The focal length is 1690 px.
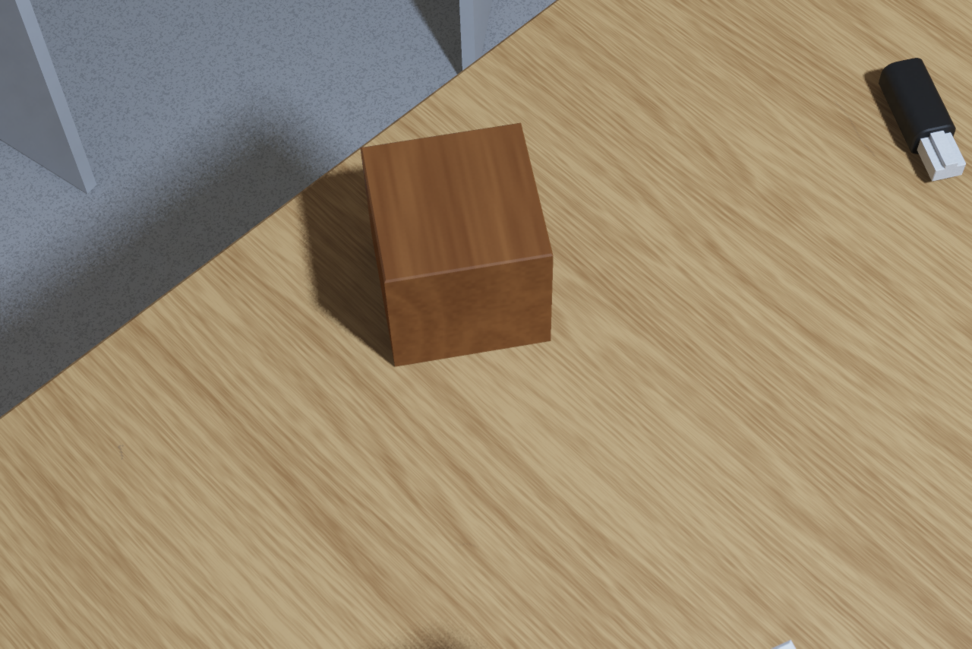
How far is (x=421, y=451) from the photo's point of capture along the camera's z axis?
564mm

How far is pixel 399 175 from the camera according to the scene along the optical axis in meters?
0.56

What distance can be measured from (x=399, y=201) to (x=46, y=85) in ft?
3.68

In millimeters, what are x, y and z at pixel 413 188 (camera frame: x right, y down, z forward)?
(-24, -45, 553)

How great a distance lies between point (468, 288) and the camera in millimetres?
546

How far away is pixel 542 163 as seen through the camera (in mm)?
625

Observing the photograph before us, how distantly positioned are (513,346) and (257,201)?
46.50 inches

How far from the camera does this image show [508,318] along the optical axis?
1.860ft

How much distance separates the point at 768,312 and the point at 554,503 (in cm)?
10.5

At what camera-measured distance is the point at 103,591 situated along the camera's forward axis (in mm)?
540

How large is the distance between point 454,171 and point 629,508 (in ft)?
0.41

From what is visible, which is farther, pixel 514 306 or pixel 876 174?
pixel 876 174

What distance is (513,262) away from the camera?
1.766ft

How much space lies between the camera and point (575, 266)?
601mm

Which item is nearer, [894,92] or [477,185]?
[477,185]

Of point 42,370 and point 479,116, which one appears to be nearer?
point 479,116

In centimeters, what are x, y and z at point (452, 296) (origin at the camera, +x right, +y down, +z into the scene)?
(-1.1, -0.9, 54.8)

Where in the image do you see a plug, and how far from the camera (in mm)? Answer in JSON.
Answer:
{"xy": [922, 117], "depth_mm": 614}
